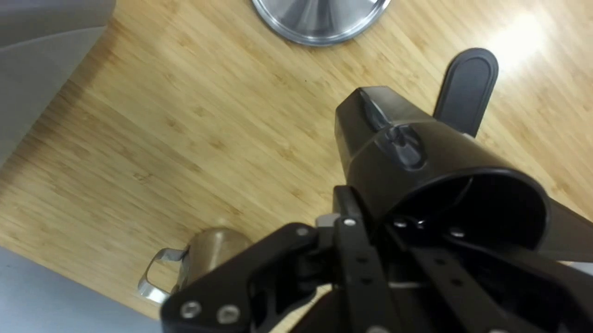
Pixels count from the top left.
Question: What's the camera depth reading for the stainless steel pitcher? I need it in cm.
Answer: 32.7 cm

